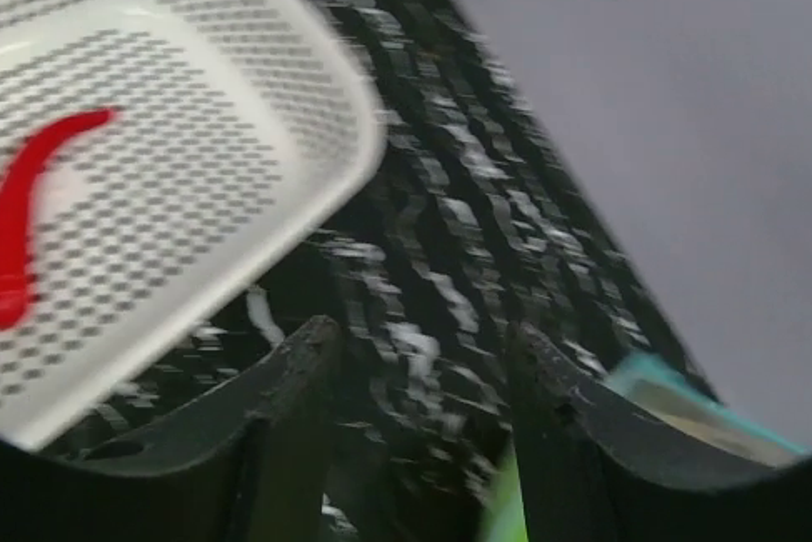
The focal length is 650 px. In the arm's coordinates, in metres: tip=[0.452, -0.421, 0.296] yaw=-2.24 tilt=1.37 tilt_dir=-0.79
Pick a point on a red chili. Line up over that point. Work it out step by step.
Red chili: pixel (2, 282)
Where the gripper would land: (185, 476)
Gap right in the picture ≈ -0.114 m
Gap up in the picture ≈ 0.086 m
Picture right, in the arm's axes = (cos(yaw), sin(yaw)) = (cos(-2.24), sin(-2.24)) = (-0.620, -0.784)
Picture up, in the arm's axes = (-sin(yaw), cos(yaw)) = (0.784, -0.620)
Move = gap right · picture right + gap up · picture up = -0.114 · (-0.620, -0.784) + 0.086 · (0.784, -0.620) = (0.138, 0.036) m
Goal = tip + move = (0.452, -0.421) + (0.138, 0.036) = (0.590, -0.385) m
Distance to move = √(0.138² + 0.036²) = 0.143 m
Already lined up (within 0.02 m)? 0.143 ≥ 0.02, so no
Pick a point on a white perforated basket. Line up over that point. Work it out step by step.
White perforated basket: pixel (50, 9)
Where the gripper would land: (185, 476)
Gap right in the picture ≈ -0.137 m
Gap up in the picture ≈ 0.277 m
Picture right, in the arm's axes = (cos(yaw), sin(yaw)) = (cos(-2.24), sin(-2.24)) = (-0.620, -0.784)
Picture up, in the arm's axes = (-sin(yaw), cos(yaw)) = (0.784, -0.620)
Move = gap right · picture right + gap up · picture up = -0.137 · (-0.620, -0.784) + 0.277 · (0.784, -0.620) = (0.302, -0.064) m
Goal = tip + move = (0.452, -0.421) + (0.302, -0.064) = (0.754, -0.485) m
Distance to move = √(0.302² + (-0.064)²) = 0.309 m
Already lined up (within 0.02 m)? 0.309 ≥ 0.02, so no
